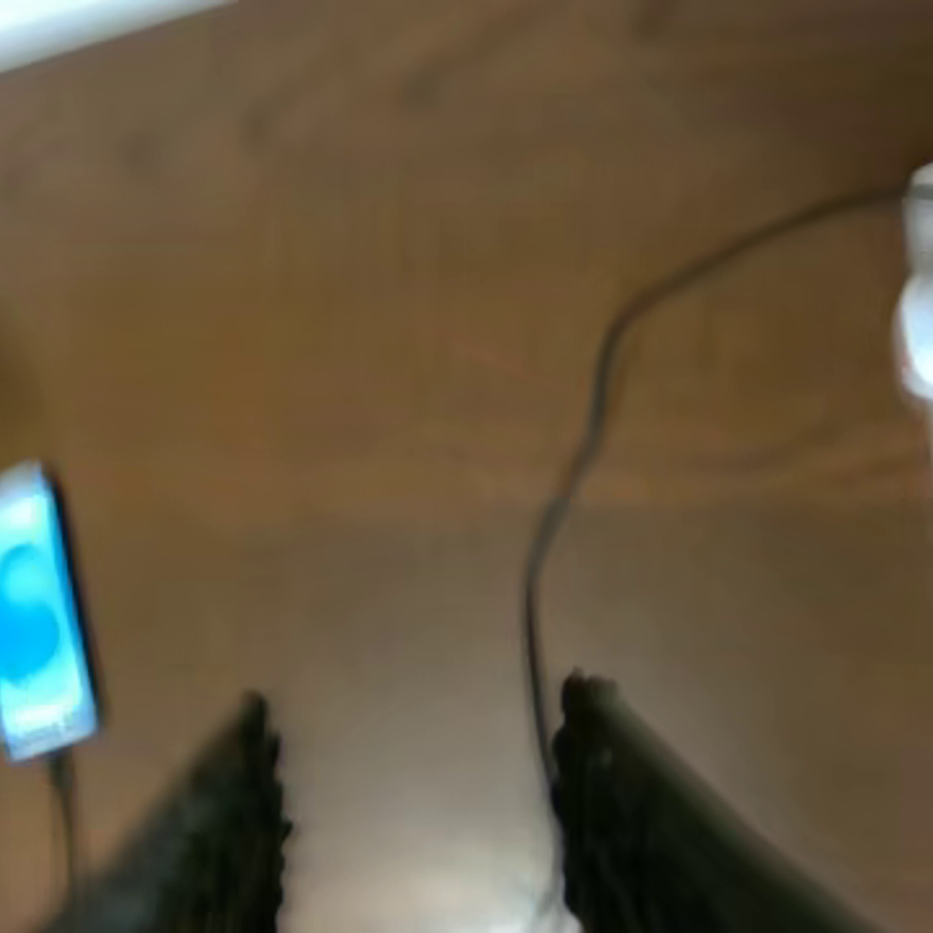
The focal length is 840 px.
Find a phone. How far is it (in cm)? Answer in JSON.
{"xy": [32, 646], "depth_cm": 52.2}
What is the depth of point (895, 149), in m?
0.39
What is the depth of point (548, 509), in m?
0.42
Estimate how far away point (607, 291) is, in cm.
42.7
